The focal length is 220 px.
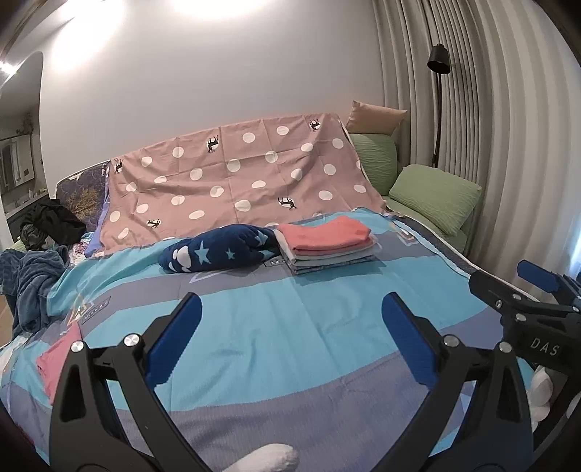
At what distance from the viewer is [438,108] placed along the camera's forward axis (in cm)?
97.5

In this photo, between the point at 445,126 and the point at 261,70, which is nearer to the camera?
the point at 445,126

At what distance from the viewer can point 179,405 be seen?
8.19 inches

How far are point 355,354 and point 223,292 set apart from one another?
28.8 centimetres

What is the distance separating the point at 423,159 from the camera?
1.24 meters

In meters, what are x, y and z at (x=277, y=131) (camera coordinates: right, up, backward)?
(-0.073, 0.559, -1.180)

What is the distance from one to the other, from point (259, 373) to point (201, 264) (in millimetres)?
346

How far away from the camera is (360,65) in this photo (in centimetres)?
124.4

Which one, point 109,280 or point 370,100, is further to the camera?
point 370,100

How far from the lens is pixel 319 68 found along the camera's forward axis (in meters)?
1.20

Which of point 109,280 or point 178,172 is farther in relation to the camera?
point 178,172

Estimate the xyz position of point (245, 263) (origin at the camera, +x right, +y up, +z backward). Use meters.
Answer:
(-0.105, -0.077, -0.515)

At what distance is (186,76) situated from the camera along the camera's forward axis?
3.300 ft

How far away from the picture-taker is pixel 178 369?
0.26m

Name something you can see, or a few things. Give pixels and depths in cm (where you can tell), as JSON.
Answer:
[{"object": "pink cloth", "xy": [59, 357]}, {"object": "blue blanket", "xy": [29, 287]}, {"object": "blue-and-grey bed sheet", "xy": [276, 326], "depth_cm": 35.3}, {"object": "pink polka-dot sheet", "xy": [239, 177], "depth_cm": 108.3}, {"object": "black floor lamp", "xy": [438, 61]}, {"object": "tan cushion", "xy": [373, 116], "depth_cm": 121.0}]

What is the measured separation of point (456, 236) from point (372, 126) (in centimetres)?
85.9

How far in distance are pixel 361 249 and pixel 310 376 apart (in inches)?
12.34

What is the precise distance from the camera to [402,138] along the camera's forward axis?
1.34 meters
